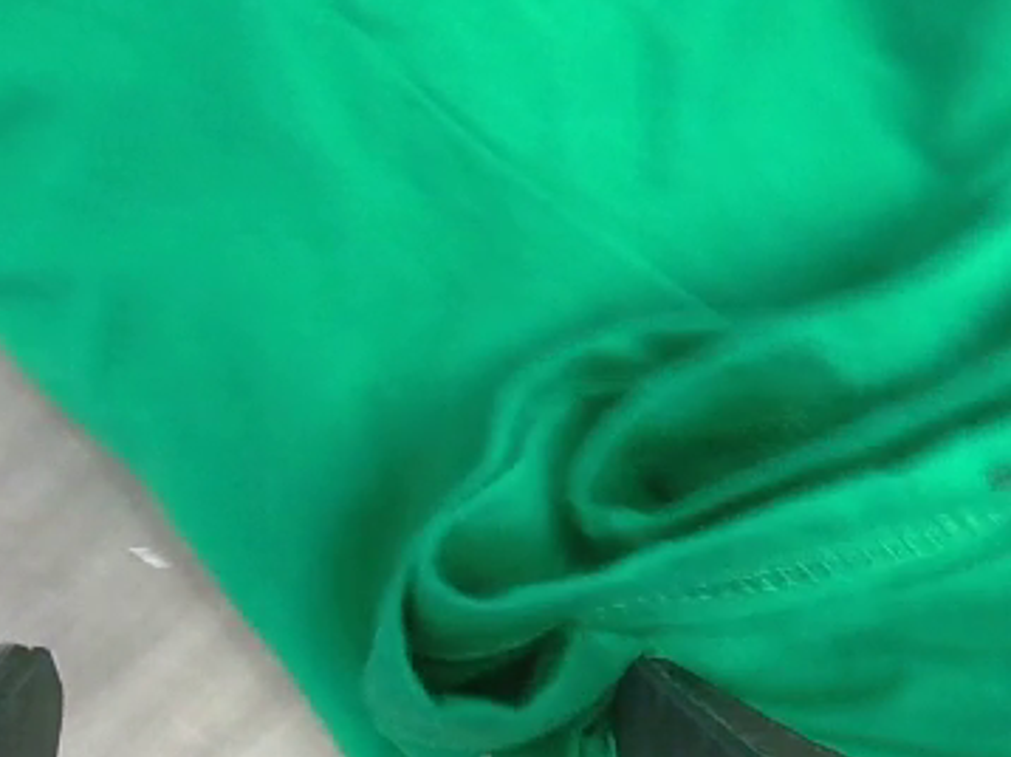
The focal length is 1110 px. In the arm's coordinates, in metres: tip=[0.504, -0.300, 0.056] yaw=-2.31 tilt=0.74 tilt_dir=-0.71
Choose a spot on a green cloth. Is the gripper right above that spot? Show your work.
Green cloth: pixel (585, 266)
Spot straight below the gripper: (338, 643)
Error right in the image ≈ 0.036 m
Error up in the image ≈ 0.056 m
Image right, in the arm's axes = (cos(yaw), sin(yaw)) = (cos(-2.31), sin(-2.31)) = (-0.674, -0.739)
Image up, in the arm's axes = (-sin(yaw), cos(yaw)) = (0.739, -0.674)
Move = error right × image right + error up × image up = 0.036 × (-0.674, -0.739) + 0.056 × (0.739, -0.674) = (0.017, -0.064) m
Goal = tip + move = (0.504, -0.300) + (0.017, -0.064) = (0.521, -0.364) m
Length of the move = √(0.017² + (-0.064)²) = 0.066 m
Lined up (within 0.02 m)? 0.066 ≥ 0.02, so no
